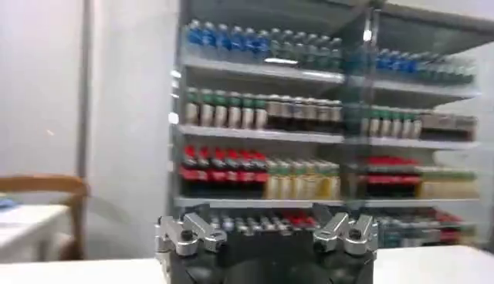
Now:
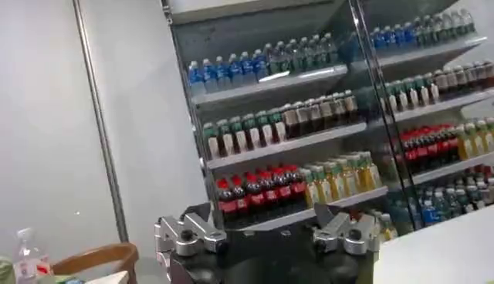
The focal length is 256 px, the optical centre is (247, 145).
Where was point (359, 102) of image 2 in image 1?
[345, 115]
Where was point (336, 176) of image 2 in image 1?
[299, 177]
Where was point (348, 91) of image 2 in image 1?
[337, 101]
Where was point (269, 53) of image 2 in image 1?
[275, 38]
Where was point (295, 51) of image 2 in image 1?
[300, 45]
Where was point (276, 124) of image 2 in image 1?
[259, 111]
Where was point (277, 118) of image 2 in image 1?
[262, 105]
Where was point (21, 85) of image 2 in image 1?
out of view
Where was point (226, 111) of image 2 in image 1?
[216, 82]
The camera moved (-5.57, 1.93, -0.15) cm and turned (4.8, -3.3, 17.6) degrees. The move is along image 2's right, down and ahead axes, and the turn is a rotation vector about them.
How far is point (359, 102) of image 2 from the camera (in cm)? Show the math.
In image 1: (345, 115)
Lens distortion: small
Corrected for the turn = (345, 115) rotated by (-4.8, 3.3, -17.6) degrees = (350, 105)
Parallax in x = 350 − 359 = -9 px, too small to triangulate
Depth by eye ≈ 142.5 cm
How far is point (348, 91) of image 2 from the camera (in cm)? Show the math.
In image 1: (337, 101)
Lens distortion: small
Corrected for the turn = (337, 101) rotated by (-4.8, 3.3, -17.6) degrees = (338, 94)
Parallax in x = 338 − 348 = -10 px
Pixels from centre = 338 − 247 = 91 px
Depth = (focal length × move right − pixels from centre × move ahead) / parallax = (256 × (-5.57) − 91 × (-0.15)) / (-10) = (-1425.92 − (-13.65)) / (-10) = -1412.27 / (-10) = 141.2 cm
